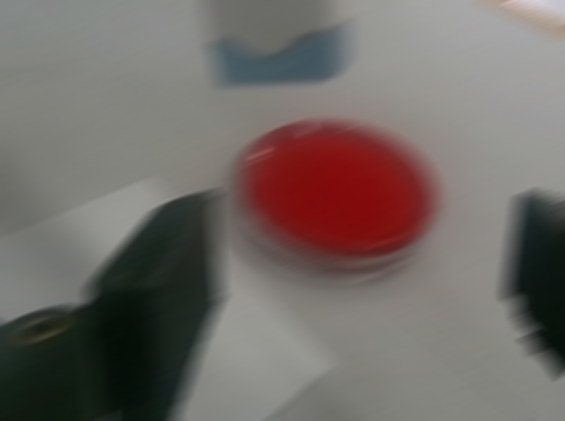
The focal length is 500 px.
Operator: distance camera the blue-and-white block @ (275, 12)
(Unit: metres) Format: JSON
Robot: {"value_m": 0.079}
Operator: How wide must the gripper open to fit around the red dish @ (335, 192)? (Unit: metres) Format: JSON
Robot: {"value_m": 0.073}
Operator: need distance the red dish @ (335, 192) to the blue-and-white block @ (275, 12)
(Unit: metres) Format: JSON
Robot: {"value_m": 0.116}
